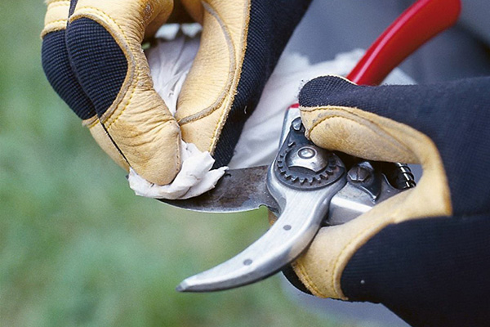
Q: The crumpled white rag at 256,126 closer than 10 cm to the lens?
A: Nope.
